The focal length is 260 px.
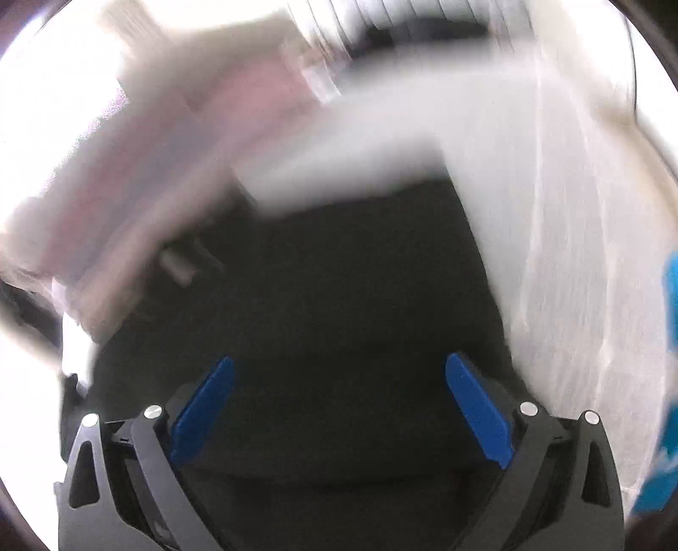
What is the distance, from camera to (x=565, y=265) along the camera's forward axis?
0.511ft

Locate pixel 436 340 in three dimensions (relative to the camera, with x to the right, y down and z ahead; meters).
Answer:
(0.062, 0.037, 0.160)

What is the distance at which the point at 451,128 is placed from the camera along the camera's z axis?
33.2 centimetres

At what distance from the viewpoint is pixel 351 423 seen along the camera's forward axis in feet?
0.489

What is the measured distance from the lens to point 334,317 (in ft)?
0.672

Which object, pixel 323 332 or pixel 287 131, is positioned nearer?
pixel 323 332

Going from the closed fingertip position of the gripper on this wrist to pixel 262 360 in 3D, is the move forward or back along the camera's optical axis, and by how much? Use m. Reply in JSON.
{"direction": "forward", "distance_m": 0.078}

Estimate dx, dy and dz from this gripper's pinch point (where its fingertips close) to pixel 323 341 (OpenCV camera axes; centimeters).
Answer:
(-1.5, 0.7, 6.6)

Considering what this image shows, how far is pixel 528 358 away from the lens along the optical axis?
13.7 cm

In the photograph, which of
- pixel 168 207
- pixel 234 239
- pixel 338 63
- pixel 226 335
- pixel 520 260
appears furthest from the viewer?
pixel 338 63

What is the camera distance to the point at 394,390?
152 mm

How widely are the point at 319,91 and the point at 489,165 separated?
19.54 inches

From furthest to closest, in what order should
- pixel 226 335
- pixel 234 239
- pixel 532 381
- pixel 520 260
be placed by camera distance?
pixel 234 239 → pixel 226 335 → pixel 520 260 → pixel 532 381

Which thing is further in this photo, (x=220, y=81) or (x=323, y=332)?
(x=220, y=81)

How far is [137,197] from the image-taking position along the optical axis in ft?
1.462

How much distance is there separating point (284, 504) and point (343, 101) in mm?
842

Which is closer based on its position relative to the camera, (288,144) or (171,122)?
(171,122)

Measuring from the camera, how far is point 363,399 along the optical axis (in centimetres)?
15.6

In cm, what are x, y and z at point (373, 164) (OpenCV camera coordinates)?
(4.5, -17.2, 34.5)

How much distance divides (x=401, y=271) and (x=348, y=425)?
123mm

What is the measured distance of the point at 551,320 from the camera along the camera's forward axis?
0.466 feet

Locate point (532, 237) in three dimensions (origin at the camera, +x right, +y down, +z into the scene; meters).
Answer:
(0.169, -0.041, 0.184)

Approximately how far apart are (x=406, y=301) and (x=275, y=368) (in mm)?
115

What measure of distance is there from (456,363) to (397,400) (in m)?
0.057

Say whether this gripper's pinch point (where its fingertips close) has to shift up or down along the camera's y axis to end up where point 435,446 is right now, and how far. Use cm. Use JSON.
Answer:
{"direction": "down", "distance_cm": 5.6}

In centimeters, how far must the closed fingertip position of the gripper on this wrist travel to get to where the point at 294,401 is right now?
7.4

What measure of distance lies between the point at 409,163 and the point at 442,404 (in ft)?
0.967
